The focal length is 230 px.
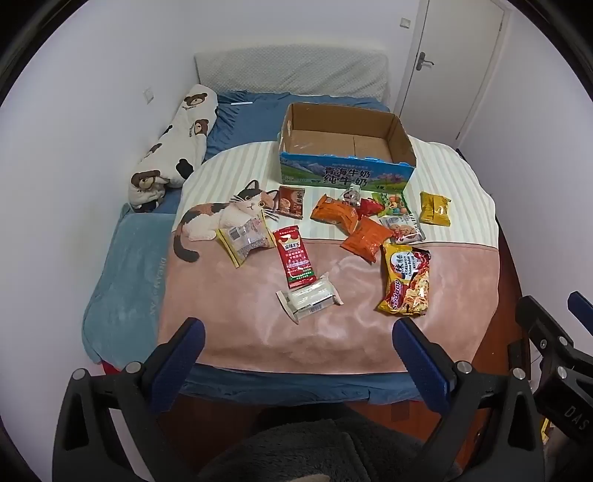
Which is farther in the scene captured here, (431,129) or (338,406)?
(431,129)

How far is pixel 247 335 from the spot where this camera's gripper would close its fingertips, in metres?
0.31

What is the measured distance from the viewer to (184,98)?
3.788 ft

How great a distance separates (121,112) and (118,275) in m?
0.71

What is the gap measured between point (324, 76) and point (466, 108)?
1.35m

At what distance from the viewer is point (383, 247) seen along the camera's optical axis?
474 millimetres

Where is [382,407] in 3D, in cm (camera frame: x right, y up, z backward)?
(40.9, -74.5, -84.1)

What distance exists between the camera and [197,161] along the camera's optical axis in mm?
1011

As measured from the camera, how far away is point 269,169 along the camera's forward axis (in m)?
0.56

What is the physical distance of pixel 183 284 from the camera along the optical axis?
0.43 meters

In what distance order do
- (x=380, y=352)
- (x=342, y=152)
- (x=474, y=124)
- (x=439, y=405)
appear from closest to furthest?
(x=439, y=405)
(x=380, y=352)
(x=342, y=152)
(x=474, y=124)

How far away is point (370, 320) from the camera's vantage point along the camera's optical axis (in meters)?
0.41

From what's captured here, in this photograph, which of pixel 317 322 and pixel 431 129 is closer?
pixel 317 322

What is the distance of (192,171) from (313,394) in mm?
1041

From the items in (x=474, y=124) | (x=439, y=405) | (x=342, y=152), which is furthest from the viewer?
(x=474, y=124)

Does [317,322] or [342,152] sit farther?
[342,152]

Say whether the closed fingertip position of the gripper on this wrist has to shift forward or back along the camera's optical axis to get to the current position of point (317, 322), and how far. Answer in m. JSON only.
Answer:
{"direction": "forward", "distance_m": 0.286}

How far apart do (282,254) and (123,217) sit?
80.2 centimetres

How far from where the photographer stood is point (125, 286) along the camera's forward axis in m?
0.64

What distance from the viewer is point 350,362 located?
0.41m

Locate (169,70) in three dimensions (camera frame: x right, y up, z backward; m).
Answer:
(-0.761, 1.079, -0.905)

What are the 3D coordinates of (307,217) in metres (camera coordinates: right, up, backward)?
(0.027, 0.073, -0.512)

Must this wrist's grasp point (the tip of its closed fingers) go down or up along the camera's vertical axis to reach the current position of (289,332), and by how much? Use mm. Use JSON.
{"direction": "down", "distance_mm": 120}

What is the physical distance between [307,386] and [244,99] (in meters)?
1.67

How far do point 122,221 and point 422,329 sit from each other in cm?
109.7

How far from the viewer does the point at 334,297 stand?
42.5 cm

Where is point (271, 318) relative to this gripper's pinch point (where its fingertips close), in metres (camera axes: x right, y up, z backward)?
(-0.045, -0.094, -0.285)
